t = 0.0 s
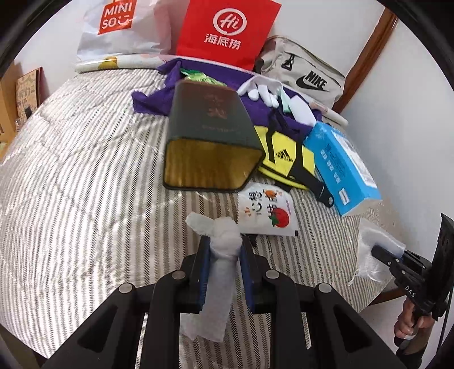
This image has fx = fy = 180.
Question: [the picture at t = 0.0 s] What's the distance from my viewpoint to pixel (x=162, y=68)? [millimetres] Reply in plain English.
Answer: Seen from the camera, pixel (x=162, y=68) lies at a depth of 276 millimetres.

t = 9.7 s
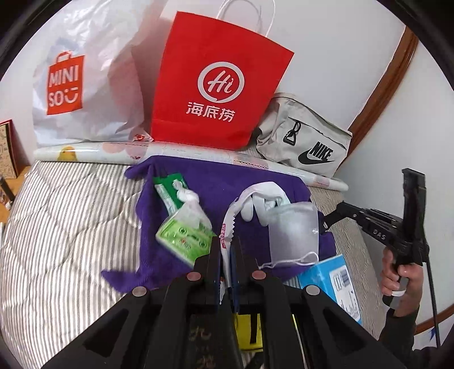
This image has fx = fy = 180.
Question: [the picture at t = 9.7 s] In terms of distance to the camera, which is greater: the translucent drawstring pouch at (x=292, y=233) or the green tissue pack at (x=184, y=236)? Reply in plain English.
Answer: Between the translucent drawstring pouch at (x=292, y=233) and the green tissue pack at (x=184, y=236), the object deeper in the scene is the translucent drawstring pouch.

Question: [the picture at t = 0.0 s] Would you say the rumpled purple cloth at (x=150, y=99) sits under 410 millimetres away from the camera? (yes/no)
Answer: yes

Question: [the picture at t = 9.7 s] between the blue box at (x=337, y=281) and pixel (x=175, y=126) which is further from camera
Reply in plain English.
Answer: Of the pair the blue box at (x=337, y=281) and pixel (x=175, y=126), the one farther out is pixel (x=175, y=126).

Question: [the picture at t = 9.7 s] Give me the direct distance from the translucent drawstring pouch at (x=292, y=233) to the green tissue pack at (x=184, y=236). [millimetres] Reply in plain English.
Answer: The straight-line distance between the translucent drawstring pouch at (x=292, y=233) and the green tissue pack at (x=184, y=236) is 174 millimetres.

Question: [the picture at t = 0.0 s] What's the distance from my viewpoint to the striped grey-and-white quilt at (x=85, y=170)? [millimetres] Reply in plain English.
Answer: The striped grey-and-white quilt at (x=85, y=170) lies at roughly 136 millimetres from the camera.

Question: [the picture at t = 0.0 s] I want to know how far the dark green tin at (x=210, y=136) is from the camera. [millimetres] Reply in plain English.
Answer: The dark green tin at (x=210, y=136) lies at roughly 119 millimetres from the camera.

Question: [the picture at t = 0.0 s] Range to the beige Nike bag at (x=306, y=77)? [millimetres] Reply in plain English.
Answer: The distance between the camera and the beige Nike bag at (x=306, y=77) comes out to 397 millimetres.

